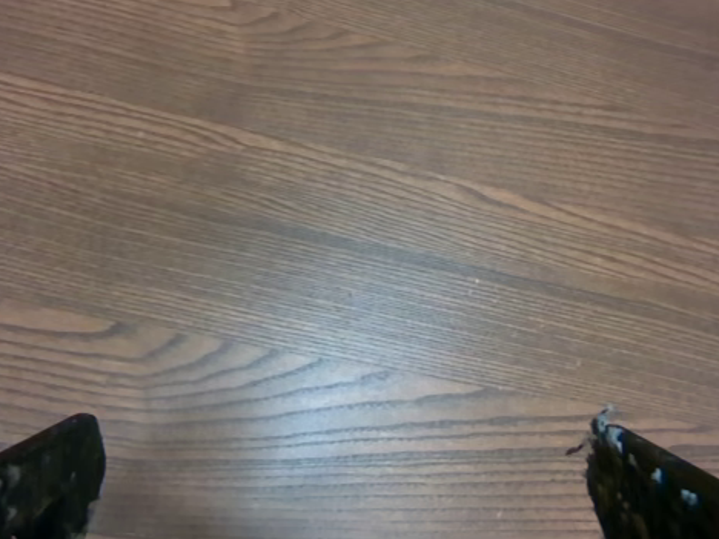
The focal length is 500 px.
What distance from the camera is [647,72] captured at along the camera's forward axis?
19.48 inches

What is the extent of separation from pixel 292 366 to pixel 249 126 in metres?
0.18

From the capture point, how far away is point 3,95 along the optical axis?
349 mm

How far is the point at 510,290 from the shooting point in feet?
1.26

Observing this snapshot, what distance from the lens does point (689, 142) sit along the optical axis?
47.7cm

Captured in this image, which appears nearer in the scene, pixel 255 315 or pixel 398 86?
pixel 255 315

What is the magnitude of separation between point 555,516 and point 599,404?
88 mm

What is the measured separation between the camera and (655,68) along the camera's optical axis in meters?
0.50

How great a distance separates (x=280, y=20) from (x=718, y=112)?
435 mm

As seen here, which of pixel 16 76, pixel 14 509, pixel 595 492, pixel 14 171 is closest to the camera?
pixel 14 509

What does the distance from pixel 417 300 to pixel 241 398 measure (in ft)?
0.46

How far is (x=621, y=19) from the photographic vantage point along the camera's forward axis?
513 millimetres

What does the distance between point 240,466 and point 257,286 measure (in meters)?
0.12

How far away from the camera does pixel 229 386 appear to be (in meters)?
0.32

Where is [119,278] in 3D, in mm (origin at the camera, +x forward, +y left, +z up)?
(326, 159, -6)

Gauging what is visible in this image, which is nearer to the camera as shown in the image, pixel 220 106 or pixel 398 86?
pixel 220 106

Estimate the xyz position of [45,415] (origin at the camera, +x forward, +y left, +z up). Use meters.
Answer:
(0.293, 0.187, -0.087)

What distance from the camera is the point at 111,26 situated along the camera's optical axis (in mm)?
385

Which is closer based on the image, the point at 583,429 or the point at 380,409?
the point at 380,409

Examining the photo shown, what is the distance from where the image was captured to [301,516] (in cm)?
30.6

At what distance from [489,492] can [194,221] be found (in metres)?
0.27

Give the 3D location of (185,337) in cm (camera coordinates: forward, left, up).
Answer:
(32.4, 11.4, -4.4)

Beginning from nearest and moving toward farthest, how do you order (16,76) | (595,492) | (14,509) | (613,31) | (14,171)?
(14,509), (595,492), (14,171), (16,76), (613,31)
